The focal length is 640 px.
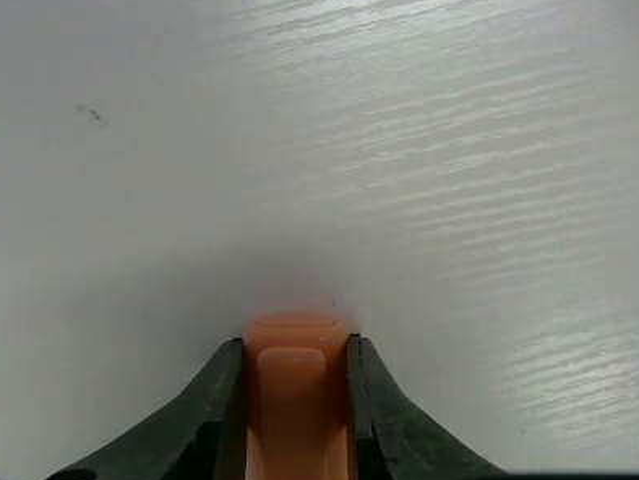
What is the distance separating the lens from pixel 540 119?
0.469 ft

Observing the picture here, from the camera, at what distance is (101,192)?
0.146 m

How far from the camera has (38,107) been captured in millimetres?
143

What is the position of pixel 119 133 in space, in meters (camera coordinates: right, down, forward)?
(-0.045, -0.024, 0.144)

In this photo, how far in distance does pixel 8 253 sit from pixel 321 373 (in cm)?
7.8

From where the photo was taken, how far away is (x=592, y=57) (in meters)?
0.141

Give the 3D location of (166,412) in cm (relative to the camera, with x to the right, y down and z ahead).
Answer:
(-2.4, 2.7, 9.9)

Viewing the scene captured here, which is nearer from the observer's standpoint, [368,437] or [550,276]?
[368,437]

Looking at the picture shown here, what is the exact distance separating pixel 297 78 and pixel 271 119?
0.034 ft

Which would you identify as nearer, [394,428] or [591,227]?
[394,428]

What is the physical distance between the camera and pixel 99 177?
14.6cm

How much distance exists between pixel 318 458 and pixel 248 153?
0.225 feet

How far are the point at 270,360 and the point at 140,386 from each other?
0.040m

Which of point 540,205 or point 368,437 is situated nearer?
point 368,437

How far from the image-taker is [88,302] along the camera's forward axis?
0.150m

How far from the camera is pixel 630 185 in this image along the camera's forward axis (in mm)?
145

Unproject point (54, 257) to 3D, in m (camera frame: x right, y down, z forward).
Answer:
(-0.061, 0.004, 0.148)

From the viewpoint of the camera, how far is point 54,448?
156 millimetres

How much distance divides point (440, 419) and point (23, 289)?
0.104 meters

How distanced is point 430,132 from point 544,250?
3.8 cm

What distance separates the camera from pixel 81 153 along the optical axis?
0.475ft
